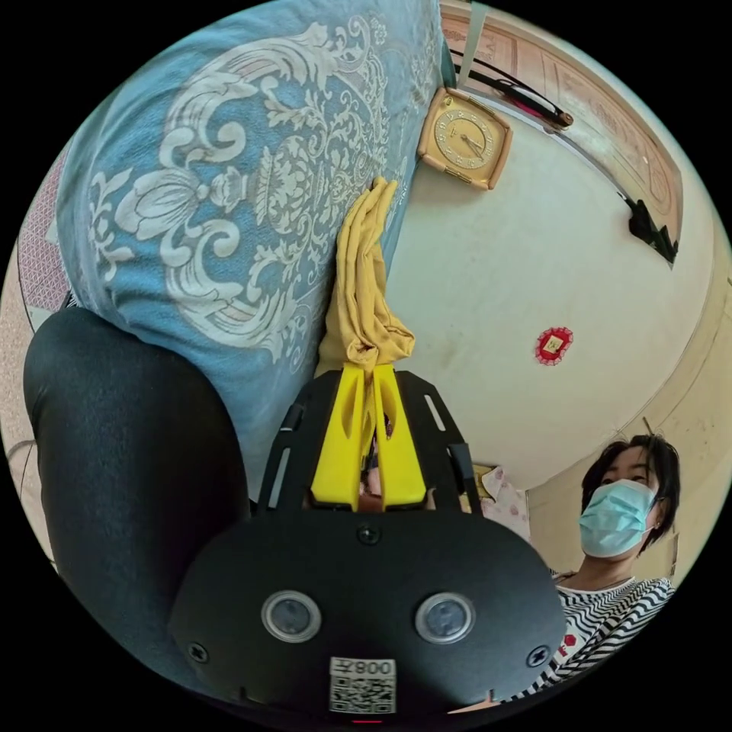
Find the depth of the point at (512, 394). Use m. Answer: 2.12
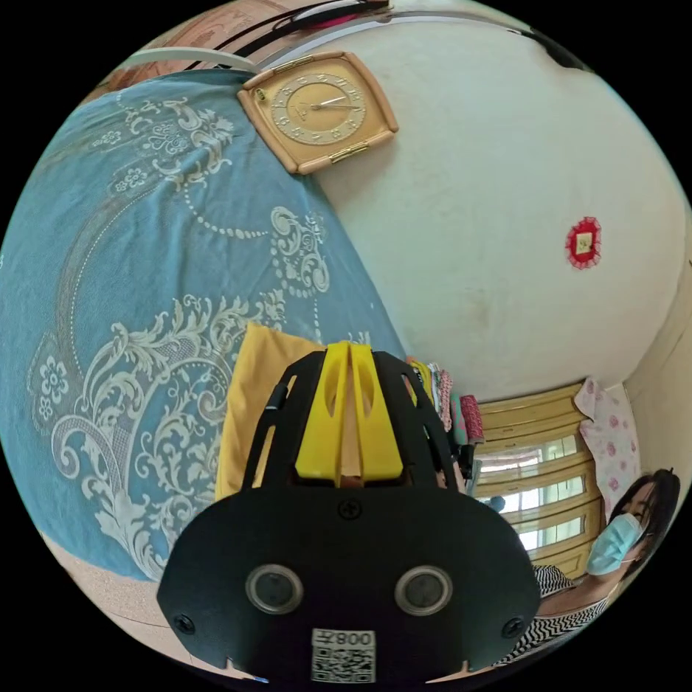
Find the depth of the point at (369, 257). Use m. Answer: 1.31
